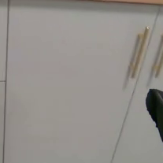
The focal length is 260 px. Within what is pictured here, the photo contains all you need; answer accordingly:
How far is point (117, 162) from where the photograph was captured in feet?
3.505

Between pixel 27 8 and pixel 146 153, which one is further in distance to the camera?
pixel 146 153

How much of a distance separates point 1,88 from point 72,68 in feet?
0.692

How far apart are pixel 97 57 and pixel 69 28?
132 mm

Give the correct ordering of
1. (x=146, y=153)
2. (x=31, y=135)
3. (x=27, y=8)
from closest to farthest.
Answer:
(x=27, y=8)
(x=31, y=135)
(x=146, y=153)

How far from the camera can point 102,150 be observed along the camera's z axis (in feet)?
3.277

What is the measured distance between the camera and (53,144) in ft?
2.919

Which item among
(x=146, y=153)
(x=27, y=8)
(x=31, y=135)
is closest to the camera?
(x=27, y=8)

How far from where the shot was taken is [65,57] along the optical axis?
0.735 meters

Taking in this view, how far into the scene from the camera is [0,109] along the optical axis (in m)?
0.736

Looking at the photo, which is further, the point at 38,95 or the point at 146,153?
the point at 146,153

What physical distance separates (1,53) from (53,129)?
322 millimetres

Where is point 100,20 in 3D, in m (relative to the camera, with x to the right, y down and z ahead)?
(0.046, -0.159, 0.723)

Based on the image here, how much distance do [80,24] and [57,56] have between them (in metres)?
0.102

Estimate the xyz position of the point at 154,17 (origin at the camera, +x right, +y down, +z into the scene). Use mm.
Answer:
(192, -173, 776)

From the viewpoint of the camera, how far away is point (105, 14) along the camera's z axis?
720mm

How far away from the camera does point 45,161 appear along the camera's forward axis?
0.915 metres

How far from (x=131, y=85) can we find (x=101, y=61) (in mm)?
154

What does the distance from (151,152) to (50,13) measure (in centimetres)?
73.8

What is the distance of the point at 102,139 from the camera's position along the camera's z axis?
0.966m

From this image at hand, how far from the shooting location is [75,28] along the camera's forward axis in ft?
2.304

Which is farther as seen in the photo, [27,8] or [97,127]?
[97,127]

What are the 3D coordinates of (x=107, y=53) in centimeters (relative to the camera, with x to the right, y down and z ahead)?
(7.1, -8.0, 78.2)
